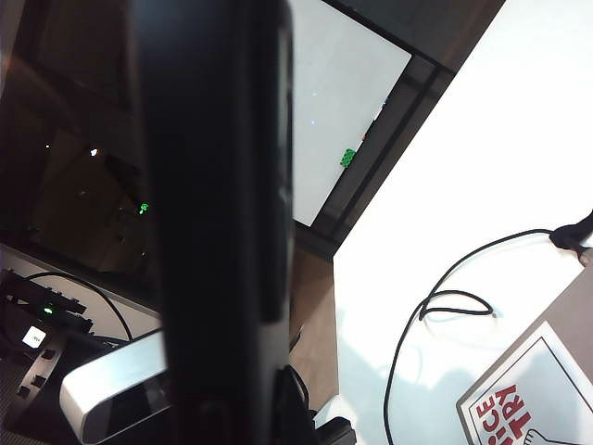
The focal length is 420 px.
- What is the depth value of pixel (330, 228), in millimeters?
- 2953 mm
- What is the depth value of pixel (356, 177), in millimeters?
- 2803 mm
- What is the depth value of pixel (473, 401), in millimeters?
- 303 mm
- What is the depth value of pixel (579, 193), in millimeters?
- 331 mm
